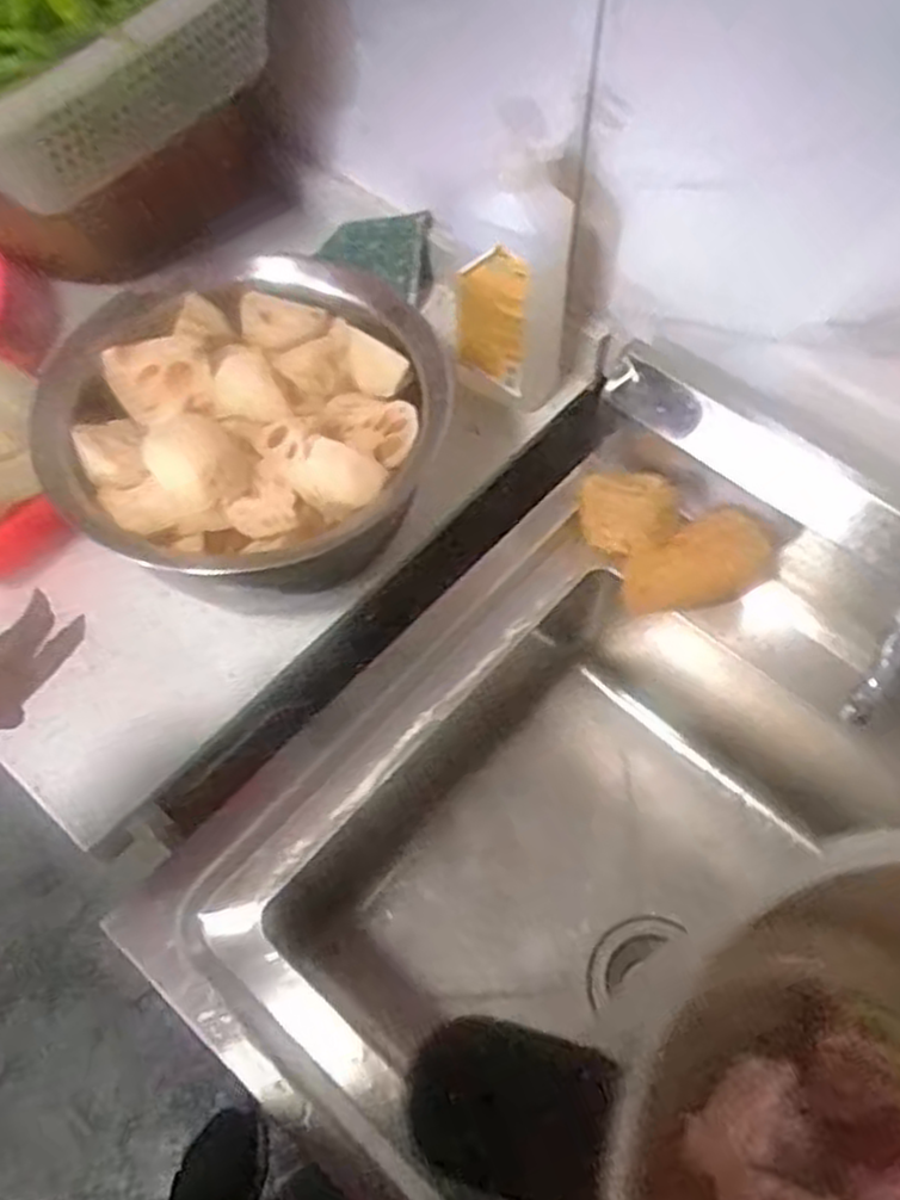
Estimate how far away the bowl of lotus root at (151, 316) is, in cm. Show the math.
Endpoints: (29, 416), (450, 416)
Physical size ≈ 32.4 cm
Size in the image = 450 − 29 = 421 px
Focal length ≈ 940 px
Distance = focal length × physical size ÷ size in the image = 940 × 32.4 ÷ 421 = 72.3 cm
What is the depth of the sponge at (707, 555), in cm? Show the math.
Endpoints: (623, 603), (771, 532)
Physical size ≈ 13.7 cm
Size in the image = √((771 − 623)² + (603 − 532)²) = 164 px
Distance = focal length × physical size ÷ size in the image = 940 × 13.7 ÷ 164 = 78.5 cm
